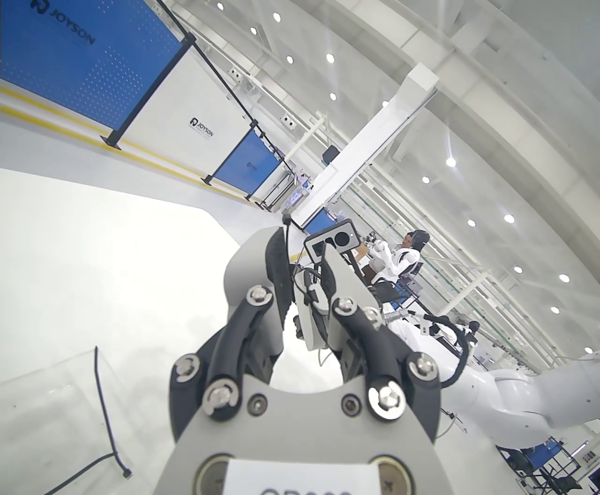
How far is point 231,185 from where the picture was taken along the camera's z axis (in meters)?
3.706

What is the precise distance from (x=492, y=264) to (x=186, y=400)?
6893 mm

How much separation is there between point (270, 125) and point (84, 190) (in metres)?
5.692

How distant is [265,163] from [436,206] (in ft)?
13.947

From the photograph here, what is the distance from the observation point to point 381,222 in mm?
6040

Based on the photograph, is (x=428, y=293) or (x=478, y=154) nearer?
(x=478, y=154)

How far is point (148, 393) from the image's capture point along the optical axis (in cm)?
20.4

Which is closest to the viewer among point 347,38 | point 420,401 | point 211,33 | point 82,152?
point 420,401

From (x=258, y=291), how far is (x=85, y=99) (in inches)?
93.59

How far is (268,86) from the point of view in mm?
5249

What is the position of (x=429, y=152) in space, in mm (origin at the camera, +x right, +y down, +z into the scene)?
(2800, -2168, 4996)

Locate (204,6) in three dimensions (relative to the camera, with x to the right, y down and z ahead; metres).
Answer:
(-2.345, -5.510, 4.687)

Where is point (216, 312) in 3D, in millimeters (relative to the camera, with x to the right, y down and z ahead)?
(-149, 109, 370)

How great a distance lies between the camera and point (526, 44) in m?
2.567

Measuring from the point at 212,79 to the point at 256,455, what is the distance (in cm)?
283.0

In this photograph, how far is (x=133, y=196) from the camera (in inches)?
16.80

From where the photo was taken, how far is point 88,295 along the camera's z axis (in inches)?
8.98

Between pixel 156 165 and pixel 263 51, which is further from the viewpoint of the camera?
pixel 263 51

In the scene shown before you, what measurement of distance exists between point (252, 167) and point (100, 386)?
3.929 m

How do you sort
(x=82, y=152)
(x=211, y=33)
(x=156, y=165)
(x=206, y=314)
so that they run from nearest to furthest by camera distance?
(x=206, y=314), (x=82, y=152), (x=156, y=165), (x=211, y=33)

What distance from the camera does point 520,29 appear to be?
2481 mm

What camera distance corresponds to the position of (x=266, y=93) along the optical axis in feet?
16.728

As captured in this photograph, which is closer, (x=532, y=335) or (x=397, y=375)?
(x=397, y=375)
